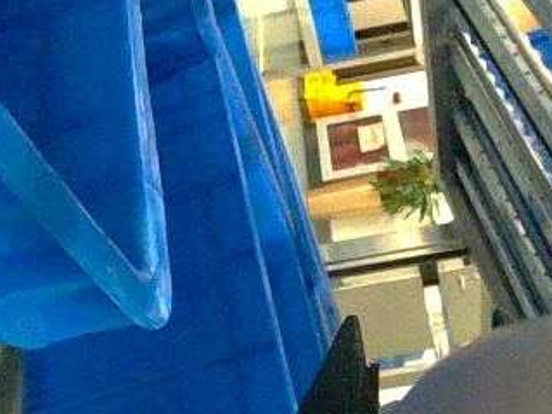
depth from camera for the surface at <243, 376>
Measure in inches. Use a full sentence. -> Seen from the camera, the surface at <243, 376> lies at a depth of 16 inches.
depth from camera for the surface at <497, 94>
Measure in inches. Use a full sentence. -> Seen from the camera, the surface at <497, 94> lies at a depth of 40 inches.
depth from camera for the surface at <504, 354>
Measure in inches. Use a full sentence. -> Seen from the camera, the surface at <504, 354> lies at a depth of 3 inches.
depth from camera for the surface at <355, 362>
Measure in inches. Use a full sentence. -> Seen from the camera, the surface at <355, 362> lies at a depth of 4 inches.
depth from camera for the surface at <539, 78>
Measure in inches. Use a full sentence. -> Seen from the camera, the surface at <539, 78> lies at a depth of 32 inches.
